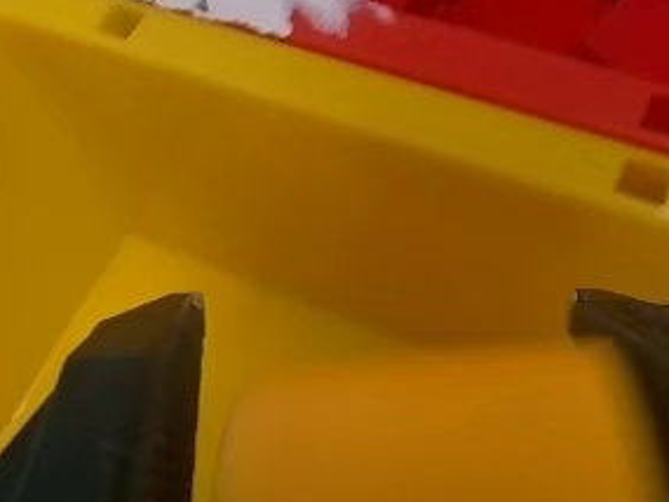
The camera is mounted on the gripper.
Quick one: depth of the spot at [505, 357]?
9.0 centimeters

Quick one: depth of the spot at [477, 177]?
13.3 centimeters

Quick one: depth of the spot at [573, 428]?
8.1 centimeters

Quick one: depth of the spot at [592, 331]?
10.4 centimeters

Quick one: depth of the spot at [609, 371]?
8.6 centimeters

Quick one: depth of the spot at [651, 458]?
8.1 centimeters

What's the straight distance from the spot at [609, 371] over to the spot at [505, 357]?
1.0 centimeters

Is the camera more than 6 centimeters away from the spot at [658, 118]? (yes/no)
Yes

